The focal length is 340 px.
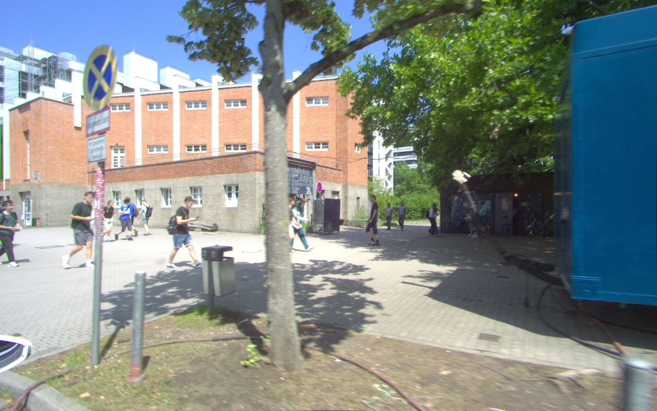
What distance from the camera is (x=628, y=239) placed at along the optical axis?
304 cm

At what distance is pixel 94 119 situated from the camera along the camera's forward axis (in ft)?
11.1

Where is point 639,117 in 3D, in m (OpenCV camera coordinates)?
(2.77, -0.81, 2.99)

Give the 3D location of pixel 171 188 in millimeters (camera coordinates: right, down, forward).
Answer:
(-9958, -1428, 21299)

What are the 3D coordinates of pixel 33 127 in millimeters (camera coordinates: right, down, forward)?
(-22497, -6123, 25588)

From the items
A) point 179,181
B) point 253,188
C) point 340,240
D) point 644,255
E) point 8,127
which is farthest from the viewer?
point 8,127

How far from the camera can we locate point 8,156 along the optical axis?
1327 inches

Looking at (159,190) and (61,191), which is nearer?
(159,190)

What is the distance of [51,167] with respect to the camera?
81.2ft

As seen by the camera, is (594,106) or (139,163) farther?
(139,163)

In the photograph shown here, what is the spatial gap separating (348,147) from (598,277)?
22.9 m

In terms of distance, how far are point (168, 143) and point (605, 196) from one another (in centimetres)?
2925

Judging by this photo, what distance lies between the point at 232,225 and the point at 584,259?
677 inches

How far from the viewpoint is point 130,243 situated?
14.2 meters

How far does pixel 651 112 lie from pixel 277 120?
329cm

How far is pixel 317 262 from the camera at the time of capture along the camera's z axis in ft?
29.0

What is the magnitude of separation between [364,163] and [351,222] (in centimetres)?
523

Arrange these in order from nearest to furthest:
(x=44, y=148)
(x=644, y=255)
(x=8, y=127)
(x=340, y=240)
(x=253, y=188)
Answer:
(x=644, y=255) < (x=340, y=240) < (x=253, y=188) < (x=44, y=148) < (x=8, y=127)

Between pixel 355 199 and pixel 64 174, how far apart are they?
22183 millimetres

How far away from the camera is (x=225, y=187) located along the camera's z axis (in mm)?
18926

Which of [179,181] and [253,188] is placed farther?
[179,181]

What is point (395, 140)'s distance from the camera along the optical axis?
11.6 metres

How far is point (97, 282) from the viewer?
23.1ft
